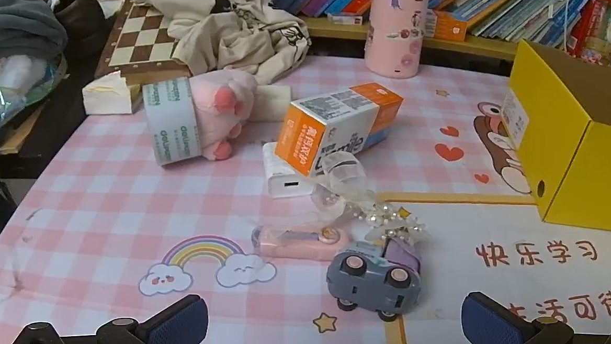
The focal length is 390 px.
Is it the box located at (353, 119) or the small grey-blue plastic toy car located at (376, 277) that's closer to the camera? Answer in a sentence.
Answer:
The box located at (353, 119) and the small grey-blue plastic toy car located at (376, 277) differ in depth, and the closer of them is the small grey-blue plastic toy car.
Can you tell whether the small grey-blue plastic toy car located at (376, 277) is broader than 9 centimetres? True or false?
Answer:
False.
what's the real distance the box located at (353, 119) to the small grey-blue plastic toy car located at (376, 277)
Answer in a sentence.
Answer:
The Euclidean distance from the box located at (353, 119) to the small grey-blue plastic toy car located at (376, 277) measures 0.15 metres.
